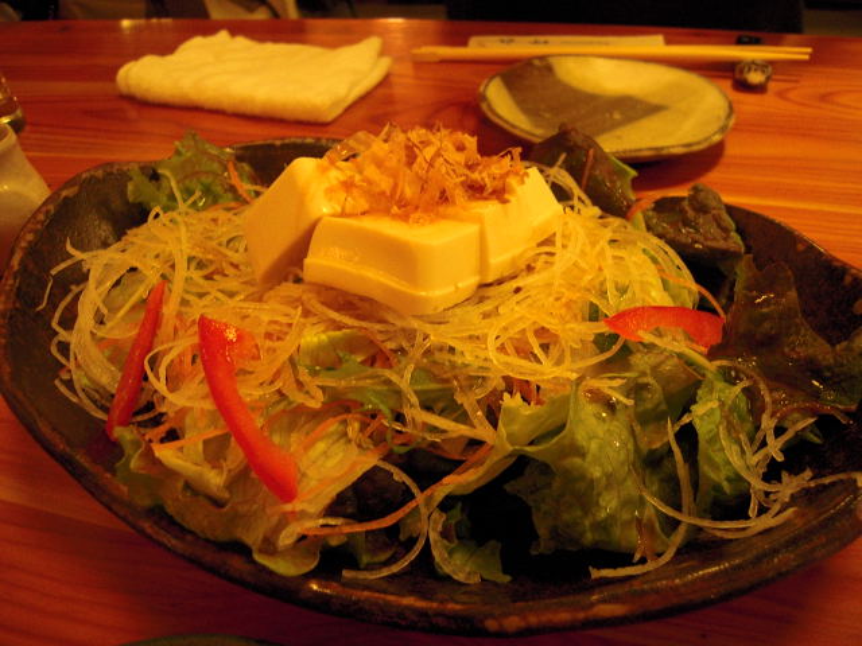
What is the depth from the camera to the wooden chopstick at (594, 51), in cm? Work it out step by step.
Opposite edges: (412, 53), (811, 53)
True size parallel to the image plane ~ 24.7 cm
Apparent size = 811 - 412 = 399 px
Focal length ~ 700 px
Depth = focal length * true size / apparent size = 700 * 24.7 / 399 = 43.3 cm
